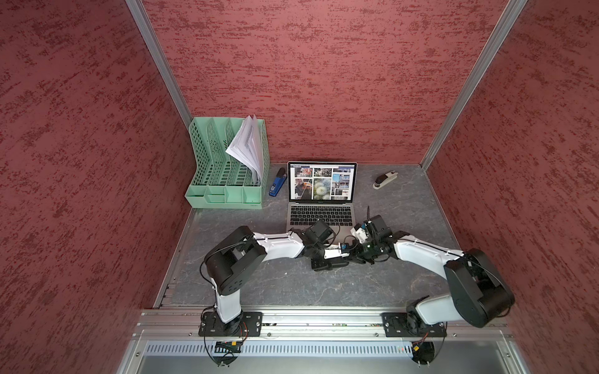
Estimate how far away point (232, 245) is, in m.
0.502
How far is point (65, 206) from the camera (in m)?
0.524
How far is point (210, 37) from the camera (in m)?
0.793
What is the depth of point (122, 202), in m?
0.687
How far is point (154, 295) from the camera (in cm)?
84.5
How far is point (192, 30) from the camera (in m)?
0.777
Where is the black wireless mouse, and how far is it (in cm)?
(317, 264), 80.4 cm
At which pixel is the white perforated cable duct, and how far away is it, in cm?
(401, 349), 72.0 cm
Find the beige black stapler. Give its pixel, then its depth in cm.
(381, 180), 110.6 cm
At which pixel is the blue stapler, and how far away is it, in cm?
(281, 176), 113.1 cm
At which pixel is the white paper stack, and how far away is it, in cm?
(247, 145), 89.4 cm
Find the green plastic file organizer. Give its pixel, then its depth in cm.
(224, 185), 102.4 cm
